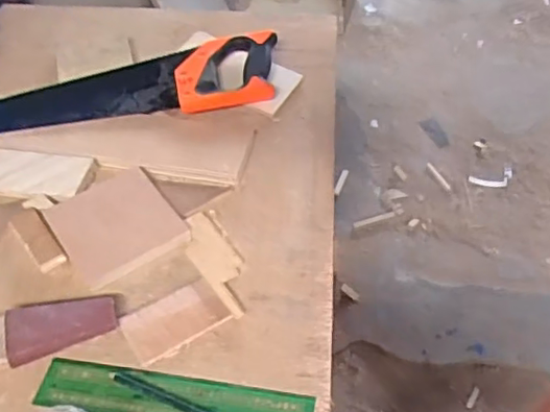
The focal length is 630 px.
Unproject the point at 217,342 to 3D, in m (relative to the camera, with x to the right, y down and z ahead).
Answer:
(-0.055, 0.133, 0.625)

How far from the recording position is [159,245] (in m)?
0.682

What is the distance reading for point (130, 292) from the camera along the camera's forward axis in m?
0.669

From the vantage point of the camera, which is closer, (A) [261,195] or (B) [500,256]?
(A) [261,195]

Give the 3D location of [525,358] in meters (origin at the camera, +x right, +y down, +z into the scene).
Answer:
(0.566, 0.344, 1.388)

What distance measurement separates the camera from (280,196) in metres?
0.731

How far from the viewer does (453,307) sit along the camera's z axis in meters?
1.493

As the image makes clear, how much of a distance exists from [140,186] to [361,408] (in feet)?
2.844

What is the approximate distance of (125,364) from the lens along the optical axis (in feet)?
2.026

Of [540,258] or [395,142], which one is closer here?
[540,258]

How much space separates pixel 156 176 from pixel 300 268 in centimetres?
21.2

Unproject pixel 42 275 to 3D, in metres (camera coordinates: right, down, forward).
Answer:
(-0.240, 0.072, 0.679)

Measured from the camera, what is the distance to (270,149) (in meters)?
0.773

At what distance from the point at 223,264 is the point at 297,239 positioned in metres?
0.086

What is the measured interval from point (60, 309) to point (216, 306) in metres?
0.148

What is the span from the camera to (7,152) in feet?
2.557

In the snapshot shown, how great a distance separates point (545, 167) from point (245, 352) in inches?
55.96

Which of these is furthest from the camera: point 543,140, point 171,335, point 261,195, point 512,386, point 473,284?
point 543,140

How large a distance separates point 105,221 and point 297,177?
220mm

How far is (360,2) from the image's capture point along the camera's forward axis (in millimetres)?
2326

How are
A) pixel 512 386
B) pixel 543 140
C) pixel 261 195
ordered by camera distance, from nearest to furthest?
pixel 261 195 < pixel 512 386 < pixel 543 140

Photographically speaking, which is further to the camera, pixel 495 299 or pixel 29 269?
pixel 495 299

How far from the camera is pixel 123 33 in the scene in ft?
3.111
